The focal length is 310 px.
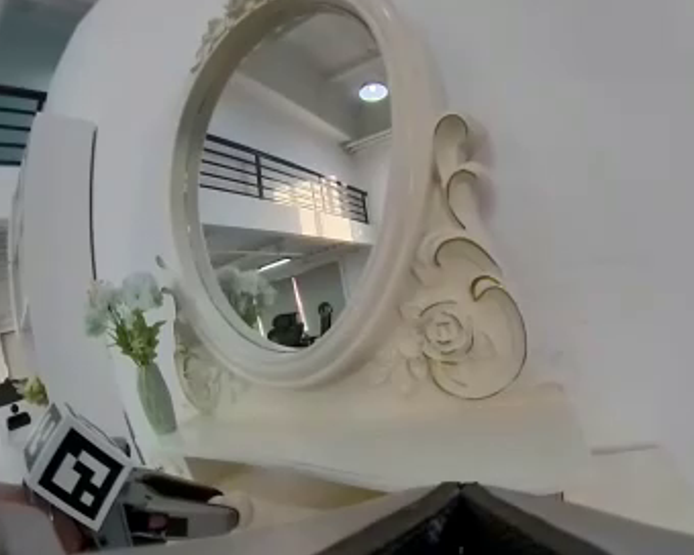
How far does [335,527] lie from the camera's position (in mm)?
71

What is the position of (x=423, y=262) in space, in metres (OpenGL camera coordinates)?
(0.080, 0.018, -0.325)

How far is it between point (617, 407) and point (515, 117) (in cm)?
37.0

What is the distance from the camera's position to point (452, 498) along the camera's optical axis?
0.079 m

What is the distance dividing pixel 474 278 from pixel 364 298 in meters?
0.128

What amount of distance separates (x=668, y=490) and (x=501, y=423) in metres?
0.268

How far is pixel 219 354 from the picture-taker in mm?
530

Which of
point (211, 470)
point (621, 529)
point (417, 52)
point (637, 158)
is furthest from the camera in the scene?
point (211, 470)

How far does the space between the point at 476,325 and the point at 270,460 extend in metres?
0.273

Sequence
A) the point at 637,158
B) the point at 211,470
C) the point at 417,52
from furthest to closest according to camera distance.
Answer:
the point at 211,470, the point at 417,52, the point at 637,158

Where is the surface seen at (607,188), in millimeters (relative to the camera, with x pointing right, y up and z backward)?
(269, 112, -253)

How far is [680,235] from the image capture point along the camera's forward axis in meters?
0.203

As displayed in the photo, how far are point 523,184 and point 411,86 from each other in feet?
0.554

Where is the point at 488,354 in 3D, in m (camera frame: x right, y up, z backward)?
(0.143, -0.078, -0.285)

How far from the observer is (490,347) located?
284mm

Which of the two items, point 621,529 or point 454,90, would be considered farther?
point 454,90

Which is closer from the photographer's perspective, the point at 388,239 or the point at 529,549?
the point at 529,549

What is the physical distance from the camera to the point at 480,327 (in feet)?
0.953

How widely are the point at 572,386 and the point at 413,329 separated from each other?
7.96 inches

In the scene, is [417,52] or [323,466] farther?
[417,52]

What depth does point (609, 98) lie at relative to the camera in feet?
0.817

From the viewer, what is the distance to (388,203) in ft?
1.114

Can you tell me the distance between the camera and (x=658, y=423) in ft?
0.663
